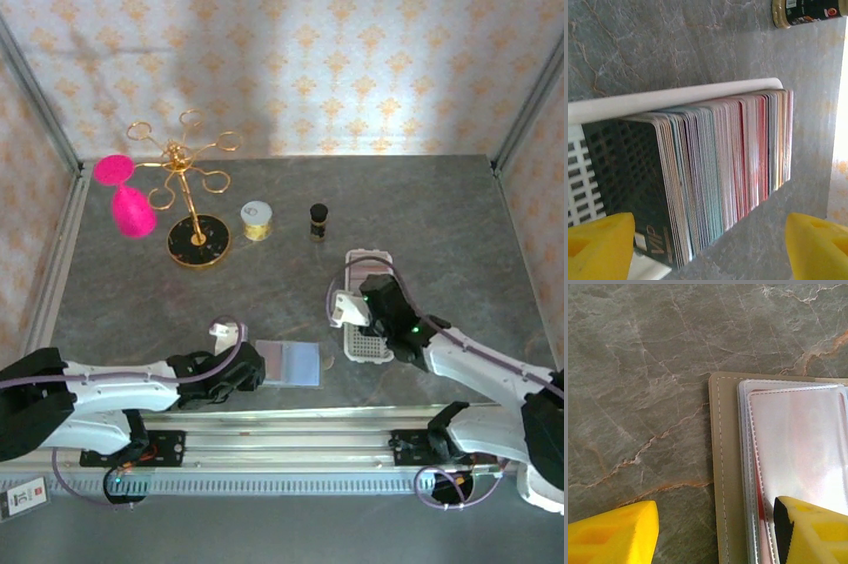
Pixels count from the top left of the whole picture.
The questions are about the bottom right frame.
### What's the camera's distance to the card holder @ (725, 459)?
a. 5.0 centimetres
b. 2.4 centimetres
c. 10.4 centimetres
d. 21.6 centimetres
c

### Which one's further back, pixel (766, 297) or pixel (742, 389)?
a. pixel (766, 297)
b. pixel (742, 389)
a

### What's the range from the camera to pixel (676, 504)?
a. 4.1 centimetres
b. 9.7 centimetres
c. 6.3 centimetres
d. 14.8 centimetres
b

